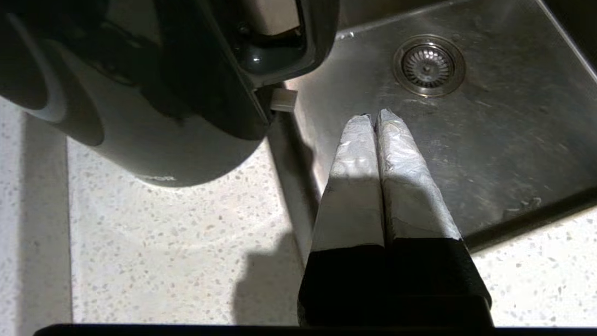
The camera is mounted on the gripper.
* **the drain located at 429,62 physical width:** 115 millimetres.
